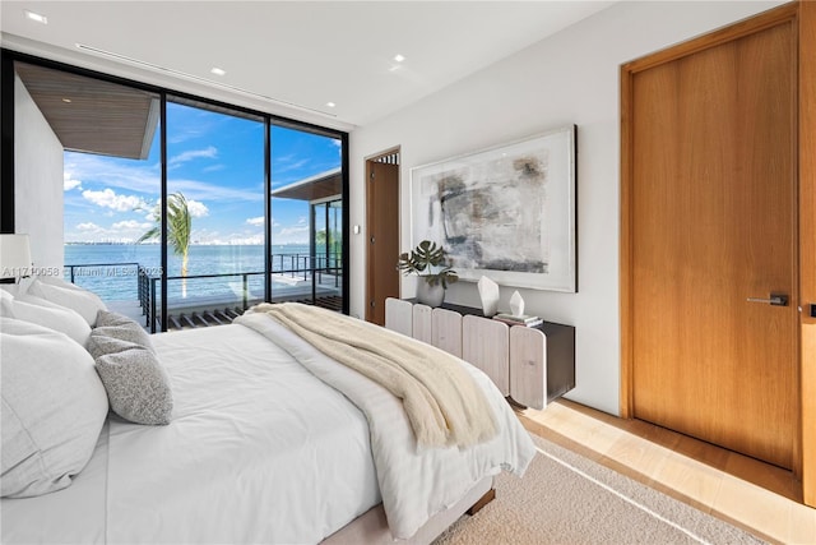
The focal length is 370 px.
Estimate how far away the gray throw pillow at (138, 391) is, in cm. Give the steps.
Edges: (94, 358), (168, 422)
Real size ≈ 30.1 cm
Apparent size = √((168 - 94)² + (422 - 358)²) = 98 px
Depth = focal length · real size / apparent size = 370 · 30.1 / 98 = 113.6 cm
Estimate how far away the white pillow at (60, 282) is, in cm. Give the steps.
Edges: (36, 277), (83, 288)
Real size ≈ 25.6 cm
Apparent size = √((83 - 36)² + (288 - 277)²) = 48 px
Depth = focal length · real size / apparent size = 370 · 25.6 / 48 = 197.3 cm
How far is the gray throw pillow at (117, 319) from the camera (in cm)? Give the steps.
Edges: (94, 325), (141, 324)
Real size ≈ 22.7 cm
Apparent size = √((141 - 94)² + (325 - 324)²) = 47 px
Depth = focal length · real size / apparent size = 370 · 22.7 / 47 = 178.7 cm
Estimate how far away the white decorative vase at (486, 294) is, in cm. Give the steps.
Edges: (482, 275), (491, 317)
Real size ≈ 33.7 cm
Apparent size = √((491 - 482)² + (317 - 275)²) = 43 px
Depth = focal length · real size / apparent size = 370 · 33.7 / 43 = 290.0 cm
